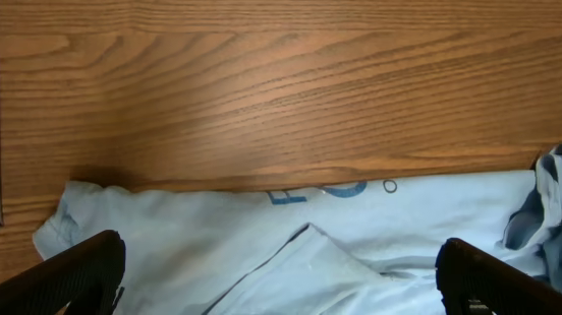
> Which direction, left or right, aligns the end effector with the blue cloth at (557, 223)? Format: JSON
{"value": "right"}
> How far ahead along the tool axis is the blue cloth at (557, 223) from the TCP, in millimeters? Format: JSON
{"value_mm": 203}
